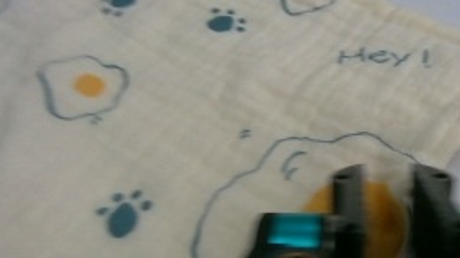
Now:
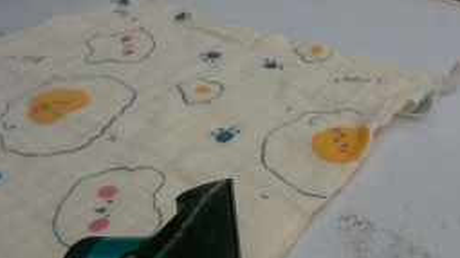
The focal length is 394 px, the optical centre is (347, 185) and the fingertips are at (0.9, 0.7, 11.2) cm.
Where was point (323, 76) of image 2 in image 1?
[318, 48]
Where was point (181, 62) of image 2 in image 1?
[64, 15]
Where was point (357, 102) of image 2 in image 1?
[380, 116]
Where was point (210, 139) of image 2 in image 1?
[96, 230]
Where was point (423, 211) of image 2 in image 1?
out of view
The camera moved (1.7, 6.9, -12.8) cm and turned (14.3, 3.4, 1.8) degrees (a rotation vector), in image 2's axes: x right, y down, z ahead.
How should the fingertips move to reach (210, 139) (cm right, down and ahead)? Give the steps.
Match in image 1: (96, 230)
Lens distortion: small
Without the rotation = (96, 230) rotated by (-14.3, -3.4, -1.8) degrees = (46, 349)
Parallax in y = 349 - 139 = 210 px
Pixels from centre = 349 - 185 = 164 px
Depth = (focal length · move down - pixels from centre · move ahead) / parallax = (394 · 6.9 - 164 · (-12.8)) / 210 = (2718.6 - (-2099.2)) / 210 = 4817.8 / 210 = 22.9 cm
Right of the camera = (x - centre x) · depth / focal length = (210 - 347) · 22.9 / 394 = -8.0 cm
Down from the camera = (y - centre y) · depth / focal length = (139 - 185) · 22.9 / 394 = -2.7 cm
From the fingertips = (right, down, depth) - fingertips = (-8.0, -2.7, 22.9) - (0.9, 0.7, 11.2) = (-8.9, -3.4, 11.7) cm
Between the fingers? no
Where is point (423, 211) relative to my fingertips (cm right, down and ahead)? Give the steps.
Match in image 1: out of view, so can't triangulate
Estimated depth ≈ 19.4 cm
Right of the camera = (x - centre x) · depth / focal length = (423 - 347) · 19.4 / 394 = 3.7 cm
Down from the camera = (y - centre y) · depth / focal length = (211 - 185) · 19.4 / 394 = 1.3 cm
From the fingertips = (right, down, depth) - fingertips = (3.7, 1.3, 19.4) - (0.9, 0.7, 11.2) = (2.8, 0.6, 8.2) cm
Between the fingers? no
